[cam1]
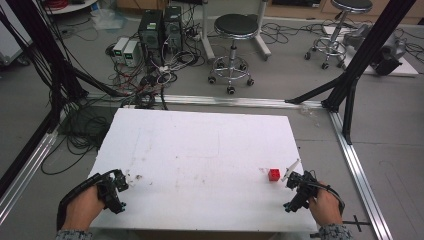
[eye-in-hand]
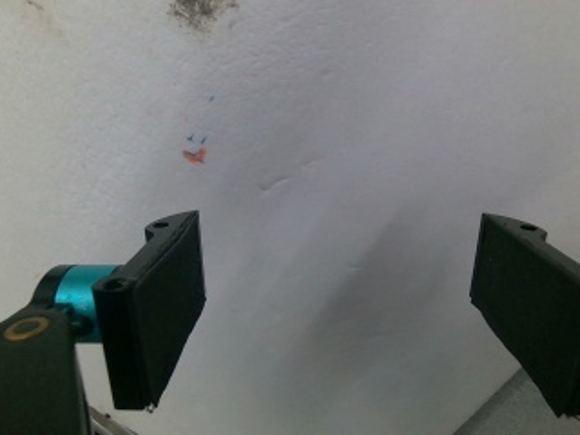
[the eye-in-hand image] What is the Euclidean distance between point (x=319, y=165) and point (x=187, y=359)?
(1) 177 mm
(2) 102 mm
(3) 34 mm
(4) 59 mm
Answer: (2) 102 mm
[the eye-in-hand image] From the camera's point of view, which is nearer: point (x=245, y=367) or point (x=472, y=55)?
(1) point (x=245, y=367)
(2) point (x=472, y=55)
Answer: (2) point (x=472, y=55)
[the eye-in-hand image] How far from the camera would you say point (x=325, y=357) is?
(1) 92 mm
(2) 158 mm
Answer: (2) 158 mm
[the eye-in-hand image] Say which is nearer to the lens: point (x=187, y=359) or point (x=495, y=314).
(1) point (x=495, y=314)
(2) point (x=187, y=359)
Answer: (1) point (x=495, y=314)
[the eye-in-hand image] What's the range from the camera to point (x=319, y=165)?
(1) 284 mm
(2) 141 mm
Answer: (2) 141 mm
